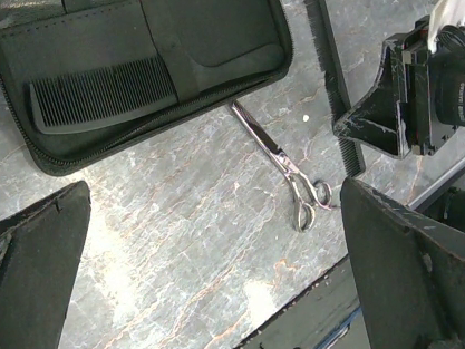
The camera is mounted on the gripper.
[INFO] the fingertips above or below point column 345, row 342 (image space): above
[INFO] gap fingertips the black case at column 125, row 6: 17.7 centimeters
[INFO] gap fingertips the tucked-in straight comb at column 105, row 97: 14.4 centimeters
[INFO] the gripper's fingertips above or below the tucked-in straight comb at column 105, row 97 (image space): below
